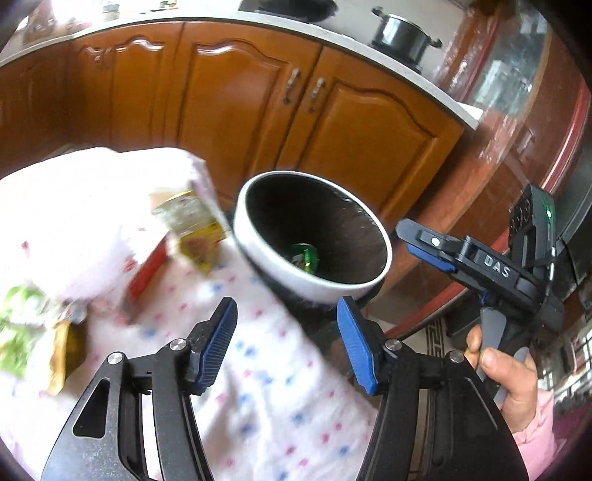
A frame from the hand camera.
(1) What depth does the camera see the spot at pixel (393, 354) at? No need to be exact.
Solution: 7 centimetres
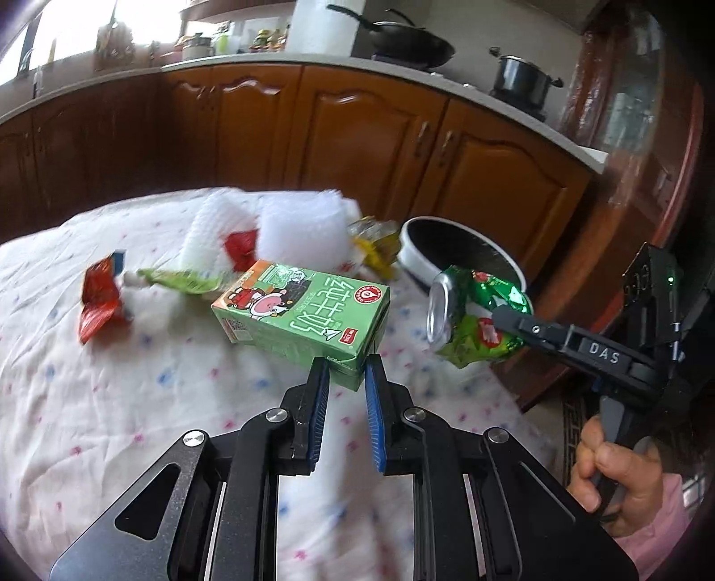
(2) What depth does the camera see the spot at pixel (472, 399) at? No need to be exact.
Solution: 21 centimetres
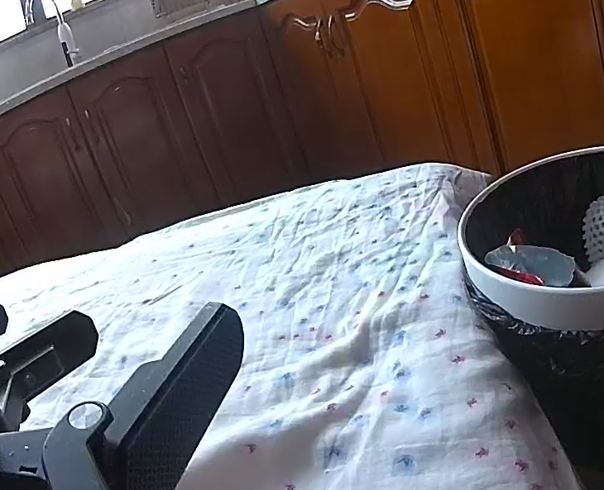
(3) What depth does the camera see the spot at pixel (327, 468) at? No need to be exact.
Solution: 24 centimetres
